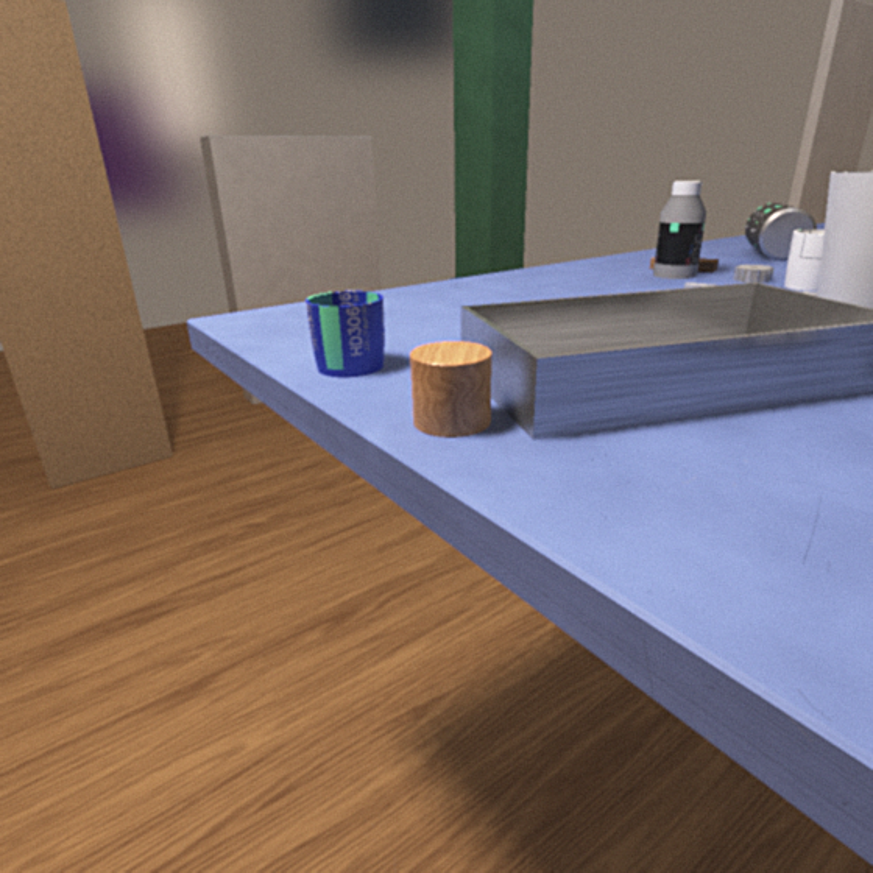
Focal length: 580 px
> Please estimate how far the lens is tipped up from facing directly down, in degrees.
Approximately 65°.
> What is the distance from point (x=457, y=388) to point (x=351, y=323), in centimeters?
Approximately 11.4 cm.
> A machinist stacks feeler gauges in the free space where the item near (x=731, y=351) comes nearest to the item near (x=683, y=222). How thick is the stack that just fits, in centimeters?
Approximately 25.9 cm.
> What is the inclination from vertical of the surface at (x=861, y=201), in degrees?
Approximately 7°.
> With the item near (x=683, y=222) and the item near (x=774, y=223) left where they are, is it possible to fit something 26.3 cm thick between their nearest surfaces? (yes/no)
No.
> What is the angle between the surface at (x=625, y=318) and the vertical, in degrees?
Approximately 0°.
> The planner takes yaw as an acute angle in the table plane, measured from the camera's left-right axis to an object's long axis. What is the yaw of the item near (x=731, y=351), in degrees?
Approximately 15°.
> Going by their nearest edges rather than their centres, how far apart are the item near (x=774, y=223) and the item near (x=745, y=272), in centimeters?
Approximately 14.0 cm.
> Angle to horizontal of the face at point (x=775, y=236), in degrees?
Approximately 90°.
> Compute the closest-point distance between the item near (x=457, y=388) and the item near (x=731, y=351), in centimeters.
Approximately 1.1 cm.
